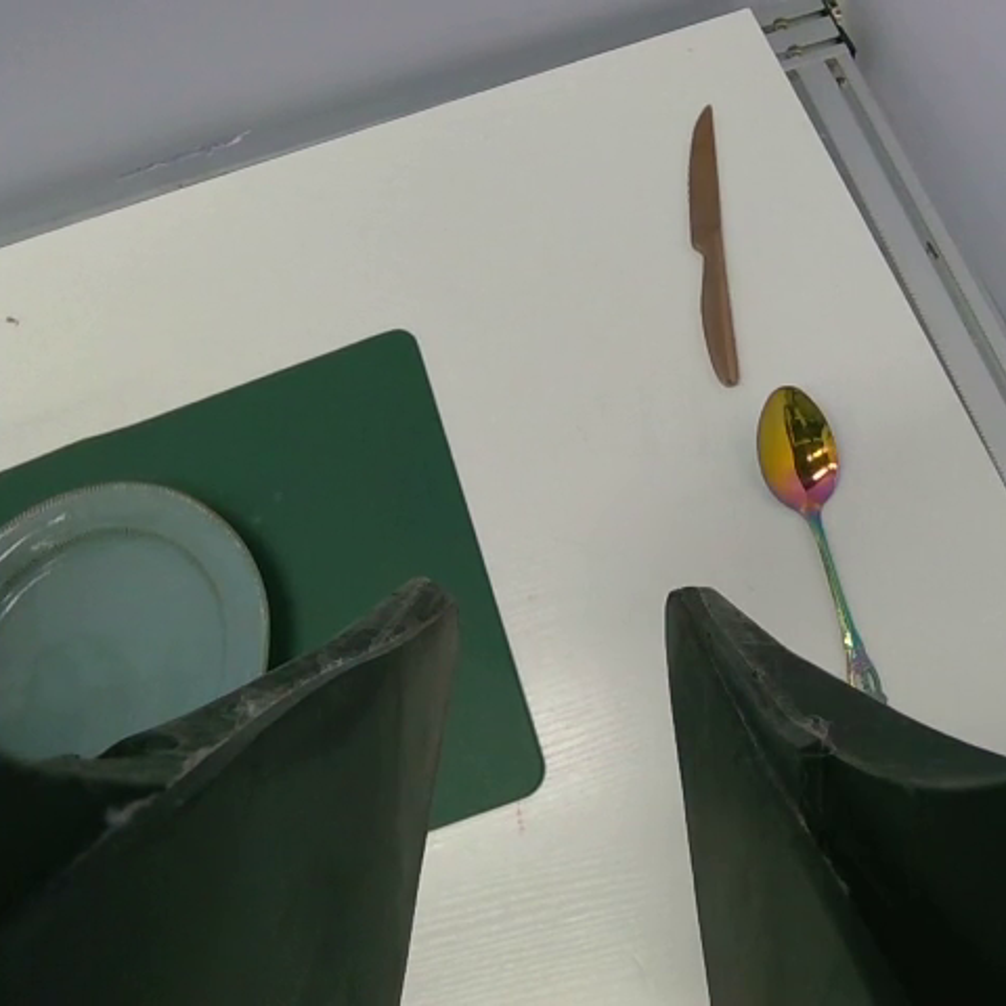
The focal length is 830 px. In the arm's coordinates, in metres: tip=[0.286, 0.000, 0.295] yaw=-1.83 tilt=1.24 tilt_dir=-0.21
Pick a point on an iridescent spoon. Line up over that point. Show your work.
Iridescent spoon: pixel (803, 462)
Where the gripper would land: (642, 738)
Offset right in the picture ≈ 0.090 m
Offset up in the picture ≈ 0.140 m
Picture right, in the arm's axes = (cos(yaw), sin(yaw)) = (cos(-1.83), sin(-1.83)) = (-0.256, -0.967)
Picture up, in the arm's axes = (-sin(yaw), cos(yaw)) = (0.967, -0.256)
Move = offset right × picture right + offset up × picture up = 0.090 × (-0.256, -0.967) + 0.140 × (0.967, -0.256) = (0.112, -0.123) m
Goal = tip + move = (0.286, 0.000) + (0.112, -0.123) = (0.398, -0.123) m
Distance to move = √(0.112² + (-0.123)²) = 0.166 m
Already lined up (within 0.02 m)? 0.166 ≥ 0.02, so no
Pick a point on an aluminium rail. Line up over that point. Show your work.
Aluminium rail: pixel (996, 399)
Where the gripper would land: (642, 738)
Offset right in the picture ≈ 0.213 m
Offset up in the picture ≈ 0.194 m
Picture right, in the arm's axes = (cos(yaw), sin(yaw)) = (cos(-1.83), sin(-1.83)) = (-0.256, -0.967)
Picture up, in the arm's axes = (-sin(yaw), cos(yaw)) = (0.967, -0.256)
Move = offset right × picture right + offset up × picture up = 0.213 × (-0.256, -0.967) + 0.194 × (0.967, -0.256) = (0.133, -0.256) m
Goal = tip + move = (0.286, 0.000) + (0.133, -0.256) = (0.419, -0.256) m
Distance to move = √(0.133² + (-0.256)²) = 0.288 m
Already lined up (within 0.02 m)? 0.288 ≥ 0.02, so no
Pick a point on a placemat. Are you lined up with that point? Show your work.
Placemat: pixel (388, 462)
Where the gripper would land: (642, 738)
Offset right in the picture ≈ -0.149 m
Offset up in the picture ≈ 0.161 m
Picture right, in the arm's axes = (cos(yaw), sin(yaw)) = (cos(-1.83), sin(-1.83)) = (-0.256, -0.967)
Picture up, in the arm's axes = (-sin(yaw), cos(yaw)) = (0.967, -0.256)
Move = offset right × picture right + offset up × picture up = -0.149 × (-0.256, -0.967) + 0.161 × (0.967, -0.256) = (0.194, 0.103) m
Goal = tip + move = (0.286, 0.000) + (0.194, 0.103) = (0.480, 0.103) m
Distance to move = √(0.194² + 0.103²) = 0.220 m
Lined up (within 0.02 m)? 0.220 ≥ 0.02, so no
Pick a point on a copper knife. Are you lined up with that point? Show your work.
Copper knife: pixel (711, 252)
Where the gripper would land: (642, 738)
Offset right in the picture ≈ 0.050 m
Offset up in the picture ≈ 0.298 m
Picture right, in the arm's axes = (cos(yaw), sin(yaw)) = (cos(-1.83), sin(-1.83)) = (-0.256, -0.967)
Picture up, in the arm's axes = (-sin(yaw), cos(yaw)) = (0.967, -0.256)
Move = offset right × picture right + offset up × picture up = 0.050 × (-0.256, -0.967) + 0.298 × (0.967, -0.256) = (0.275, -0.125) m
Goal = tip + move = (0.286, 0.000) + (0.275, -0.125) = (0.561, -0.125) m
Distance to move = √(0.275² + (-0.125)²) = 0.302 m
Lined up (within 0.02 m)? 0.302 ≥ 0.02, so no
